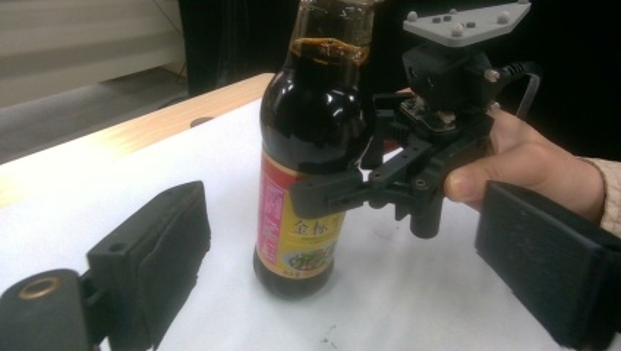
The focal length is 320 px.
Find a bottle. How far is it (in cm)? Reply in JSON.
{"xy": [318, 126], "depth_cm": 15.6}
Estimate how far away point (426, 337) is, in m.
0.247
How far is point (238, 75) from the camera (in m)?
1.450
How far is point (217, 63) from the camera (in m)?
1.488
